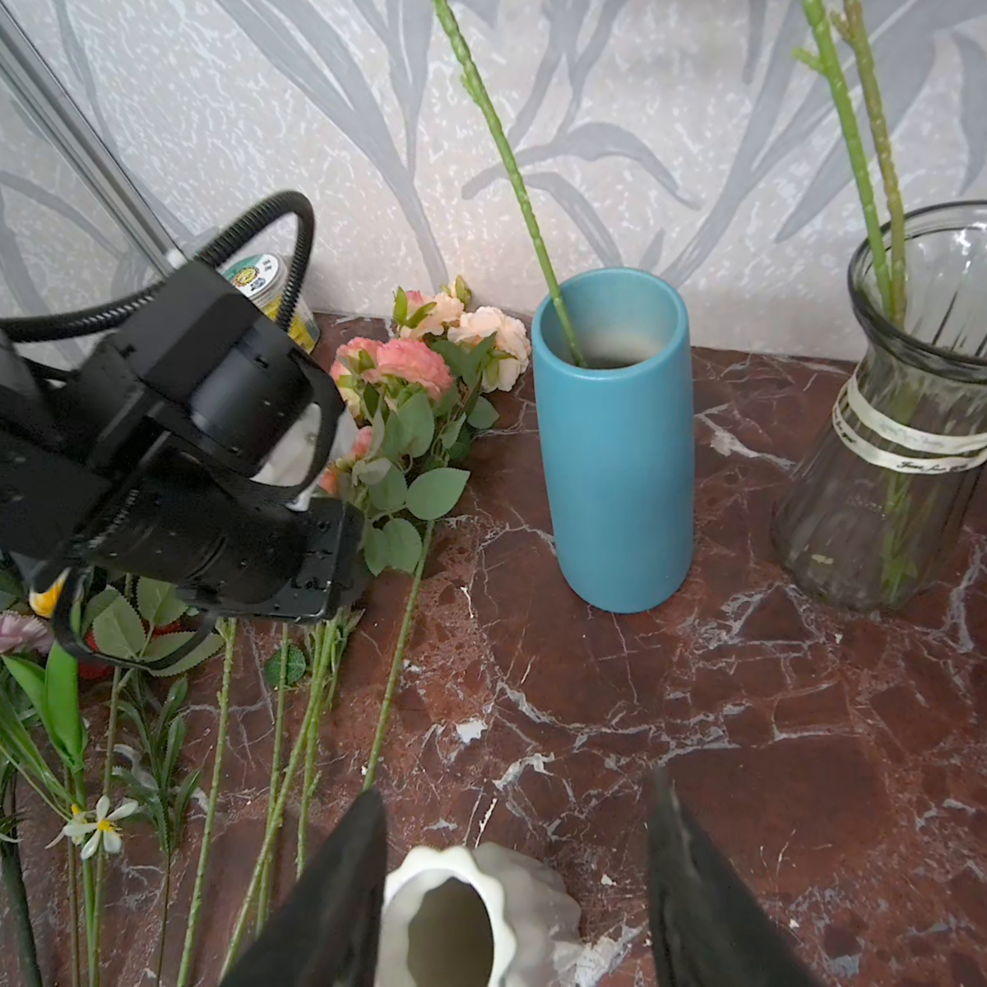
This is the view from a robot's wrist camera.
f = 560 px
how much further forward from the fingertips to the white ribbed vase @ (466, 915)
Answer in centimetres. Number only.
4.9
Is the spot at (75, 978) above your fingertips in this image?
no
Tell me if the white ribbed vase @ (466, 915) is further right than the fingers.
no
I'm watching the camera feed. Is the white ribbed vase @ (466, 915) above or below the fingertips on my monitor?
below
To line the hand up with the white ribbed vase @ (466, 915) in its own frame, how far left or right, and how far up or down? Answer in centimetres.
left 1.7, down 11.8
